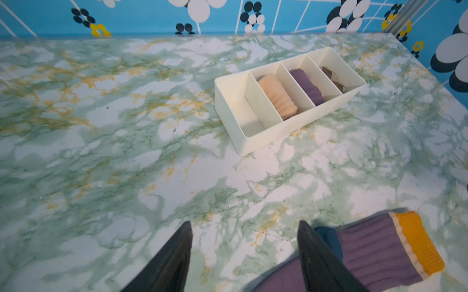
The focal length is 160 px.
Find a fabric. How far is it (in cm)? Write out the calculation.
Pixel: (311, 89)
Edges: (295, 69), (321, 103)
Span in pixels = sqrt((321 - 295)**2 + (103 - 69)**2) = 43 px
Actual span ~ 8.7 cm
Distance = focal length * actual span / span in pixels = 160 * 8.7 / 43 = 32.4 cm
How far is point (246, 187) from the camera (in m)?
0.273
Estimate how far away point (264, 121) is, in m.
0.312
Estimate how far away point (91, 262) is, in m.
0.202
